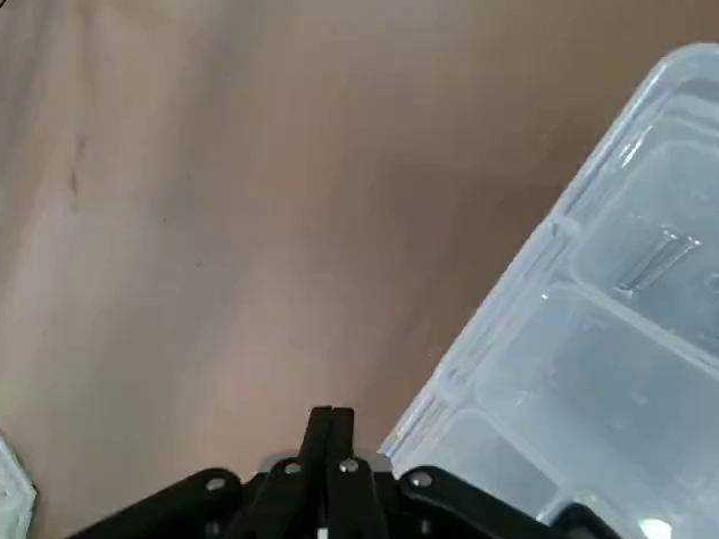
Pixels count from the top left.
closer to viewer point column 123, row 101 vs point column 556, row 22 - Point column 556, row 22
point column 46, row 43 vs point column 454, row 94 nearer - Point column 454, row 94
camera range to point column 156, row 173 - 50 centimeters
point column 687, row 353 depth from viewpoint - 19 centimeters
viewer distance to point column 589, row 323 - 22 centimeters
